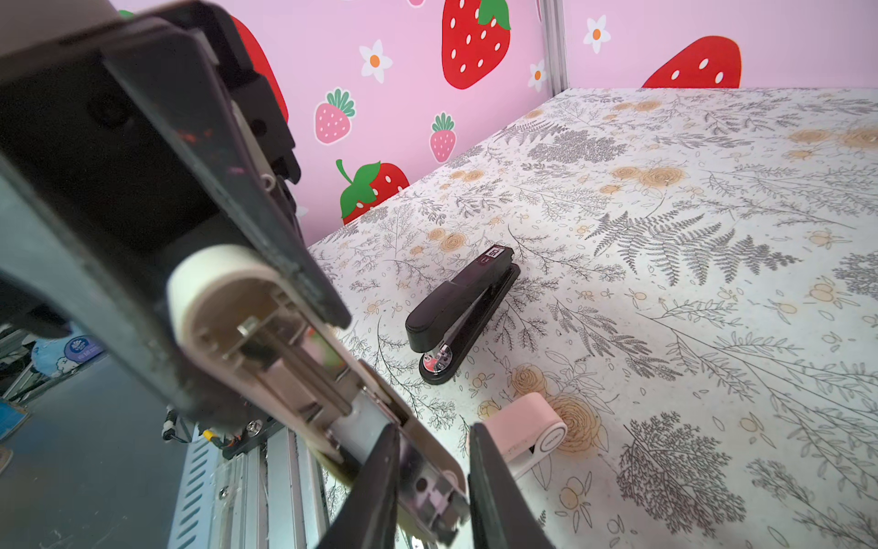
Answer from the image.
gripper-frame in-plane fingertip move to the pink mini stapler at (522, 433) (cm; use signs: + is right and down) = [5.8, 8.7]
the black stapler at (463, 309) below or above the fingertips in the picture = above
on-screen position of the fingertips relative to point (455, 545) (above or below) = above
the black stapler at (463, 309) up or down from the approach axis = down
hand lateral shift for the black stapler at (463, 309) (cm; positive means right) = 3.0
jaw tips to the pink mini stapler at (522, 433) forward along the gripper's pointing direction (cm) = 6.6
